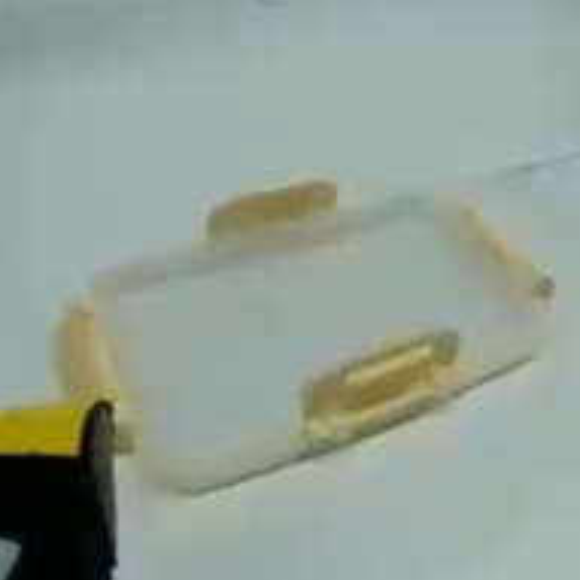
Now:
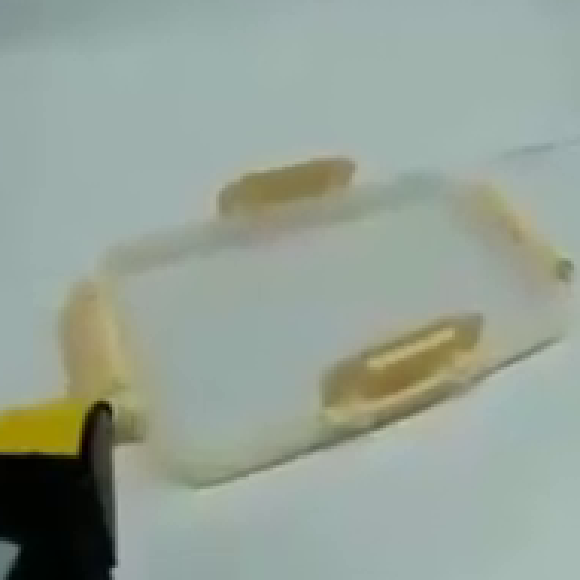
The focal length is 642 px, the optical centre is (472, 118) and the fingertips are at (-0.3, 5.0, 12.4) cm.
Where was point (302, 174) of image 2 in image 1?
[284, 197]
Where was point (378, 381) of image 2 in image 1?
[357, 394]
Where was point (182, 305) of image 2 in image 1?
[172, 323]
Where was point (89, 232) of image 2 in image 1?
[82, 252]
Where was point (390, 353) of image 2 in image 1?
[370, 368]
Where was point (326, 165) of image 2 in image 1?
[306, 189]
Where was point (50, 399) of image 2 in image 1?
[49, 400]
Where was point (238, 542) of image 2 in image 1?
[230, 549]
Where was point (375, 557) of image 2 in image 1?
[357, 564]
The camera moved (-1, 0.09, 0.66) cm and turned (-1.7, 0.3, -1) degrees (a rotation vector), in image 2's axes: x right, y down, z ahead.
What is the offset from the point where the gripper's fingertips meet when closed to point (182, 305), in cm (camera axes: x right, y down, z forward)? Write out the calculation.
Match in image 1: (172, 323)
Lens distortion: too large to triangulate
Depth by eye ≈ 22.1 cm
Right of the camera ≈ -11.1 cm
Down from the camera ≈ 7.2 cm
Offset = (right, down, depth) - fingertips = (-11.1, 7.2, 22.1) - (-0.3, 5.0, 12.4) = (-10.8, 2.2, 9.7) cm
Between the fingers? no
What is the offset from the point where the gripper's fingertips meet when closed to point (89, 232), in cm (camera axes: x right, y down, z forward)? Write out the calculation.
Match in image 1: (82, 252)
Lens distortion: too large to triangulate
Depth by eye ≈ 24.0 cm
Right of the camera ≈ -16.6 cm
Down from the camera ≈ 4.9 cm
Offset = (right, down, depth) - fingertips = (-16.6, 4.9, 24.0) - (-0.3, 5.0, 12.4) = (-16.3, -0.1, 11.6) cm
Between the fingers? no
